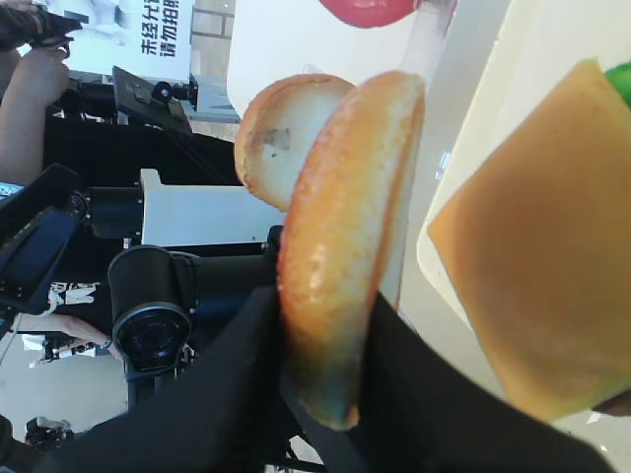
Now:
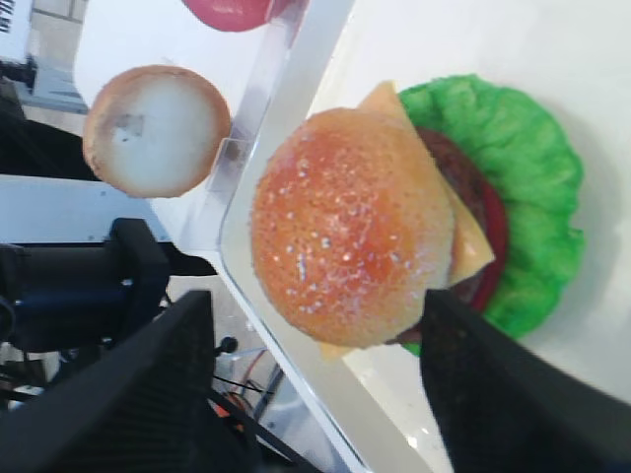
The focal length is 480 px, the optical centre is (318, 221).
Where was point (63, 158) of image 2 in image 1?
[226, 165]
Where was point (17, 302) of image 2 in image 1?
[191, 310]
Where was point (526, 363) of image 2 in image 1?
on the gripper
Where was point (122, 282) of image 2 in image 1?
hidden
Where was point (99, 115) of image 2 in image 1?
[247, 133]
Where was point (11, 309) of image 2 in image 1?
[186, 318]
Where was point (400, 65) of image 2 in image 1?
[592, 35]
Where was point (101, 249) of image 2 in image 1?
[261, 257]
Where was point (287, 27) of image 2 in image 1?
[438, 11]
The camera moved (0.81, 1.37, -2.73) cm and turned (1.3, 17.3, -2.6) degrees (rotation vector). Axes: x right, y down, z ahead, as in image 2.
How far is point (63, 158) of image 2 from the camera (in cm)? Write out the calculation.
Same point in image 1: (226, 165)
Lens distortion: small
Corrected for the turn = (226, 165) rotated by (-1.3, -17.3, 2.6) degrees = (65, 162)
Parallax in y = 162 − 158 = 4 px, too small to triangulate
Depth ≈ 101.7 cm
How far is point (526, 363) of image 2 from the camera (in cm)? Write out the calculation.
Same point in image 1: it moves with the camera, so can't triangulate
Depth ≈ 8.3 cm
